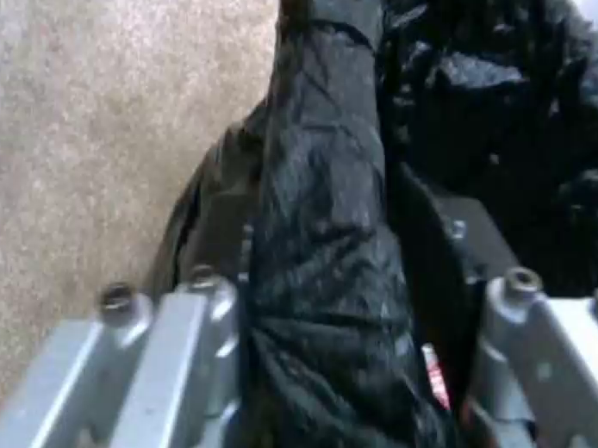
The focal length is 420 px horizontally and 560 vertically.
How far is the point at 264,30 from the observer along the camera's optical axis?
1.645ft

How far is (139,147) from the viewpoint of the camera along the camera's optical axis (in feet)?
1.182

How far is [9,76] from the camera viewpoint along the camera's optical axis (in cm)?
31.8

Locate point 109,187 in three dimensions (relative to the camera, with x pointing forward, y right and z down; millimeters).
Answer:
(335, -150, -22)

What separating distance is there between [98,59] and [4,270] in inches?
6.22

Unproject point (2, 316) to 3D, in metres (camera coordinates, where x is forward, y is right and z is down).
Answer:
(0.269, -0.188, 0.044)

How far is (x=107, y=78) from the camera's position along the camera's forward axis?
364 mm

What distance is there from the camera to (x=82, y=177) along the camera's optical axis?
1.067ft

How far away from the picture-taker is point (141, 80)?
38.2 cm

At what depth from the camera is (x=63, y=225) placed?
306mm

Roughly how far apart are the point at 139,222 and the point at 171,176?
4.5 centimetres

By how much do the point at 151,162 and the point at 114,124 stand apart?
0.038 m

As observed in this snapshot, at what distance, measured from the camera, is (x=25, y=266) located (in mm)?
285

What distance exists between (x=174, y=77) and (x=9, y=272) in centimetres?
19.4

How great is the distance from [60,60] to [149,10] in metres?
0.102

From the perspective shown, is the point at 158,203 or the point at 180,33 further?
the point at 180,33

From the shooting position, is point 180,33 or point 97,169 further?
point 180,33

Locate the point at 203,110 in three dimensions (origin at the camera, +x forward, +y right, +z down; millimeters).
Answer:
(412, -93, -84)

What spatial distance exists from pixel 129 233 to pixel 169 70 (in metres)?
0.138

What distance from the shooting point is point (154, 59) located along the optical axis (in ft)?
1.308
